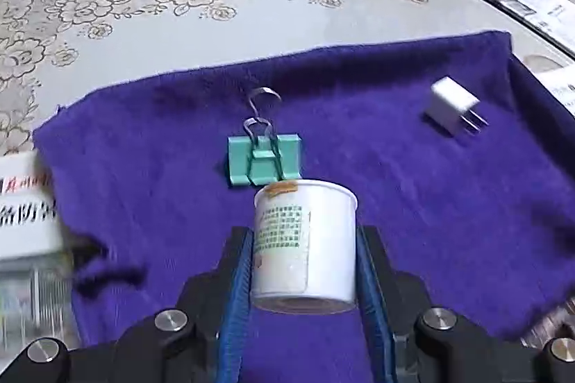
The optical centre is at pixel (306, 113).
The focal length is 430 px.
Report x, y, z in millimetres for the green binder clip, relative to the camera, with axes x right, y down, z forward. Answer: (-22, 16, 245)
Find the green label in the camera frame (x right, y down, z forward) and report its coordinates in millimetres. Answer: (-1, 27, 101)
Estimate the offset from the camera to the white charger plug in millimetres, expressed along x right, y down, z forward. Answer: (105, -16, 288)
